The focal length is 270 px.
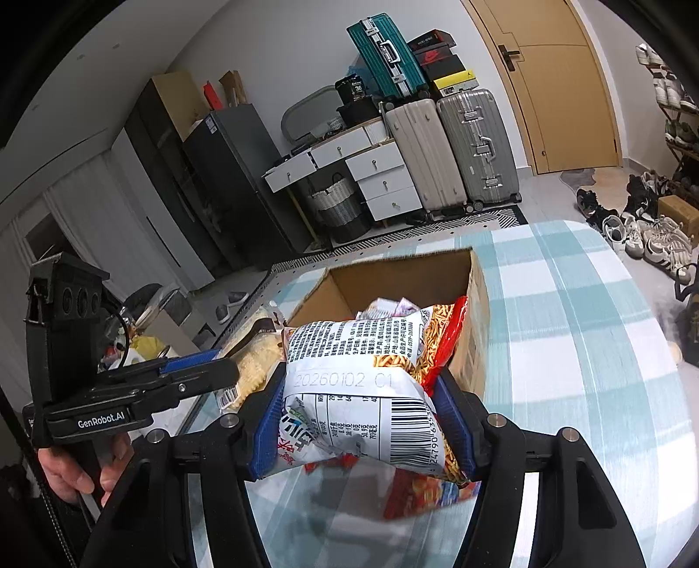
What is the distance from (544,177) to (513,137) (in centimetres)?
41.5

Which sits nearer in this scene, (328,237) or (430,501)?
(430,501)

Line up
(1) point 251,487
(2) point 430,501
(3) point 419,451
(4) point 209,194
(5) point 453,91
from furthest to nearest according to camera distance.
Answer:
(4) point 209,194
(5) point 453,91
(1) point 251,487
(2) point 430,501
(3) point 419,451

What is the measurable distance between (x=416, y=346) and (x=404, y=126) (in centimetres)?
176.2

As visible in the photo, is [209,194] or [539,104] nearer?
[539,104]

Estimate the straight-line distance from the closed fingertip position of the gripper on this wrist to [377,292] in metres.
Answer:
0.25

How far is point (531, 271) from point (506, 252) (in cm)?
7.4

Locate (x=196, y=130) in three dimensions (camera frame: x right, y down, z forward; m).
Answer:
(-1.460, -1.502, 1.658)

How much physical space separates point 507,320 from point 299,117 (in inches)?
92.38

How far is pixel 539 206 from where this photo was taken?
1.41 m

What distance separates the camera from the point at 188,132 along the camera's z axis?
1788 mm

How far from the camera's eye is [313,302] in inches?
14.12

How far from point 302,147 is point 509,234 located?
6.073 feet

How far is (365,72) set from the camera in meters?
1.39

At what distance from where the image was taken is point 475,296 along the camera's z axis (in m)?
0.24

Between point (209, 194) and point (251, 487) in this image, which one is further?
point (209, 194)

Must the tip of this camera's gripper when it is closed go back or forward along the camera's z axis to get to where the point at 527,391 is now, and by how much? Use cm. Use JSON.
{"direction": "forward", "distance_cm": 10.5}

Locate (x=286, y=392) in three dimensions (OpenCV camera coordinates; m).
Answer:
(-0.030, 0.036, 0.100)

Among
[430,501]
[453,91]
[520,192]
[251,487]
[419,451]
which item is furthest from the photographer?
[520,192]

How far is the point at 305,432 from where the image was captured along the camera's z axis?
3.88 inches

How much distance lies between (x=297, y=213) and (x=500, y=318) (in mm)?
2272

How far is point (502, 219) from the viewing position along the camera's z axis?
57.68 inches

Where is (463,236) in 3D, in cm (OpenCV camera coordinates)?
(21.3, -13.7, 52.5)

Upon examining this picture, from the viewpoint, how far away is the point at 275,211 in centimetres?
213.0

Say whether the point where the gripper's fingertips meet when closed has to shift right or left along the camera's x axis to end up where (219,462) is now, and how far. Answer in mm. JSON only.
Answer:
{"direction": "left", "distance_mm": 40}

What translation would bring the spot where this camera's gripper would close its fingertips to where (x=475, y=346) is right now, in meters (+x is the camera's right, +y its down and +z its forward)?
(0.098, 0.003, 0.088)

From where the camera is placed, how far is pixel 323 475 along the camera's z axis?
0.855 ft
